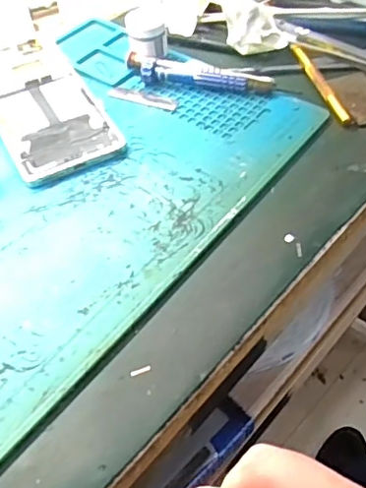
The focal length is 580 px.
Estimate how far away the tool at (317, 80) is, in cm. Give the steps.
Edges: (292, 44), (348, 125)
Physical size across the line of sight ≈ 7.8 cm
Apparent size = √((348 − 292)² + (125 − 44)²) = 98 px
Distance from the camera = focal length × physical size ÷ apparent size = 580 × 7.8 ÷ 98 = 46.2 cm
